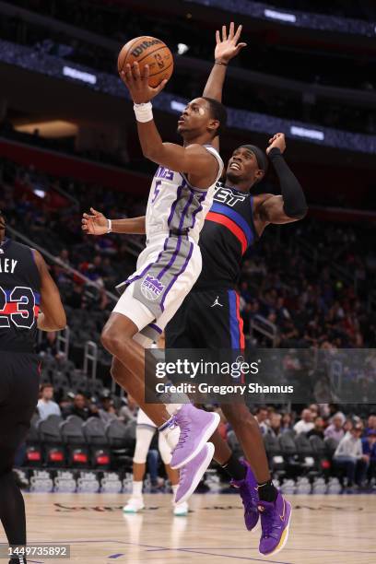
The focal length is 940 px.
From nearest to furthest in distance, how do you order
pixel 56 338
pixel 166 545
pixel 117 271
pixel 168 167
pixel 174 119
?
pixel 168 167
pixel 166 545
pixel 56 338
pixel 117 271
pixel 174 119

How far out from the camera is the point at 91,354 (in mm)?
19562

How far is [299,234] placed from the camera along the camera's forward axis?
3428 centimetres

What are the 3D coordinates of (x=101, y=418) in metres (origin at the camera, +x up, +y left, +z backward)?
(-2.29, 1.44, -15.69)

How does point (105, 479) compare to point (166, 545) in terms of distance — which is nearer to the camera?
point (166, 545)

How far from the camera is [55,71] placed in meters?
26.1

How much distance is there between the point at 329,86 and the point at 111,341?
31388 mm

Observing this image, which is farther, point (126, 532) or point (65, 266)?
point (65, 266)

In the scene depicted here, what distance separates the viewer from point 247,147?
694cm

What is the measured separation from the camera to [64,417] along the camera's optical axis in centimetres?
1546

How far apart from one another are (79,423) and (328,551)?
306 inches

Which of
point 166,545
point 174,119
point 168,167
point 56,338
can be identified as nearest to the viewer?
point 168,167

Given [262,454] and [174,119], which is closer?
[262,454]

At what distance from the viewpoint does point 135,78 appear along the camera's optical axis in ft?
17.1

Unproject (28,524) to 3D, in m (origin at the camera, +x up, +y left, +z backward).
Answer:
(-2.31, 1.52, -8.93)

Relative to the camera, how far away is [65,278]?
67.6 feet

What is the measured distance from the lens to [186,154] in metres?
5.56

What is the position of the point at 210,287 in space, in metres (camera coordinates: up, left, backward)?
(-0.04, -0.16, -6.66)

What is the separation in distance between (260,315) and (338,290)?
7.29m

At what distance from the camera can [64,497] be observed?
42.6 ft

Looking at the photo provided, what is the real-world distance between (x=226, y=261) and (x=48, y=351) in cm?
1134

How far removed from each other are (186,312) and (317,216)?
3036cm

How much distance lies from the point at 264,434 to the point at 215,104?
39.7 ft
